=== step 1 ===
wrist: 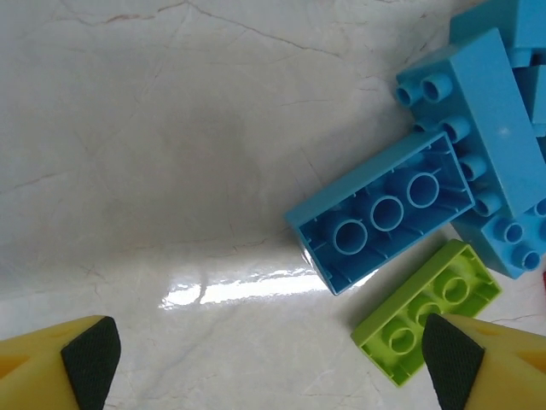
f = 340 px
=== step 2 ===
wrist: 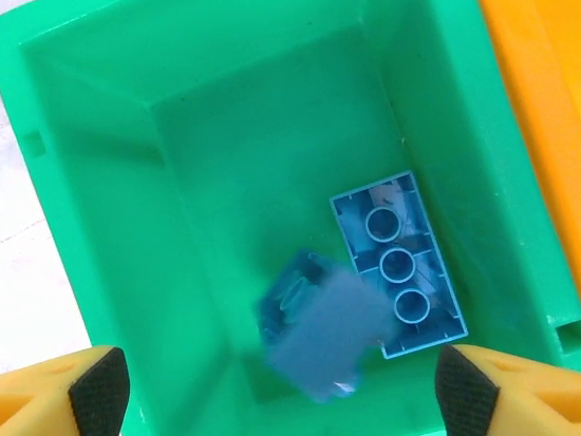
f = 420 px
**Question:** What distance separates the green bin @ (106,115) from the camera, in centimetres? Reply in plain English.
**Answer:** About 13.9 cm.

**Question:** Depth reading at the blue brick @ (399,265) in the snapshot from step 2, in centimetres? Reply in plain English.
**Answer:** Around 15.5 cm.

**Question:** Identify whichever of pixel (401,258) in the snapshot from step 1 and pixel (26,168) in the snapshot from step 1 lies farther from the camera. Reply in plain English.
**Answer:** That's pixel (401,258) in the snapshot from step 1.

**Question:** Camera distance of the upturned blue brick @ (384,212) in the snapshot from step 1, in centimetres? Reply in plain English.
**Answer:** I'd say 12.6 cm.

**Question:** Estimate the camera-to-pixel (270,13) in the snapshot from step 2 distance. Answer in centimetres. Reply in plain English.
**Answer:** Estimated at 13.3 cm.

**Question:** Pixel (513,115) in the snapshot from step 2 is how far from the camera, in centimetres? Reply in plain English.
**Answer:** Close to 9.6 cm.

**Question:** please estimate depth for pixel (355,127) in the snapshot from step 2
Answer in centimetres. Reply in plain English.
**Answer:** Estimated at 17.2 cm.

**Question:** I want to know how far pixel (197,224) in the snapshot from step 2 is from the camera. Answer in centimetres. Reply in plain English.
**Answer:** Depth: 18.1 cm.

